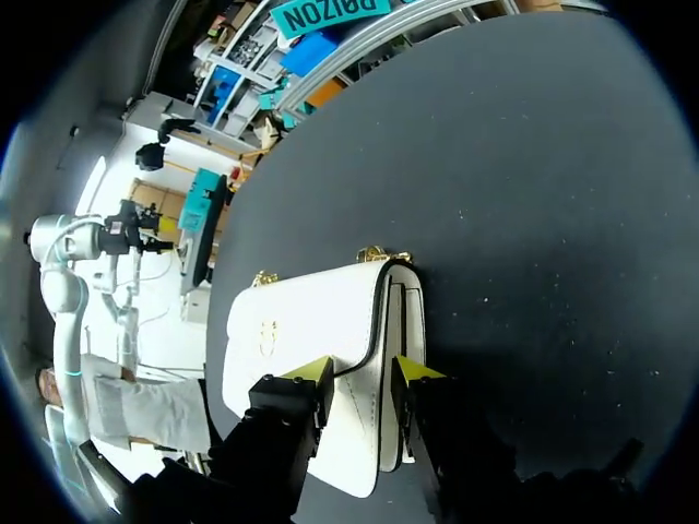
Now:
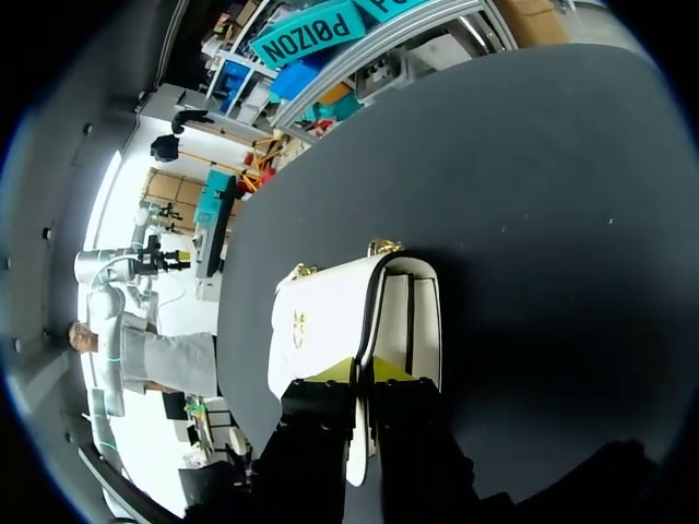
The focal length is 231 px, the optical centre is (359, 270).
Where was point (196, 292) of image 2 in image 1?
[180, 312]
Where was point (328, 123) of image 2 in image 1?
hidden
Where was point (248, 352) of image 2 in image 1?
hidden
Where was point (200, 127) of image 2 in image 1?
[186, 137]
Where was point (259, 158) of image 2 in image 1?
[246, 172]
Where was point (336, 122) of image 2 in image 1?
hidden
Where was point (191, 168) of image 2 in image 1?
[176, 180]
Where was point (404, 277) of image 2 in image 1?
moved
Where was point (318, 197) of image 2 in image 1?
[404, 96]
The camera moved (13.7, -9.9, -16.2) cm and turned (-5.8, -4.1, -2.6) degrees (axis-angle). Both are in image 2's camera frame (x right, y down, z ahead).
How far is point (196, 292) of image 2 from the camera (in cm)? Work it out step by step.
In image 1: (180, 312)
Lens distortion: too large to triangulate
Estimated depth ≈ 248.1 cm
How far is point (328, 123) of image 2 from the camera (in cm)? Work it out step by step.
In image 1: hidden, so can't triangulate
Estimated depth ≈ 197.7 cm
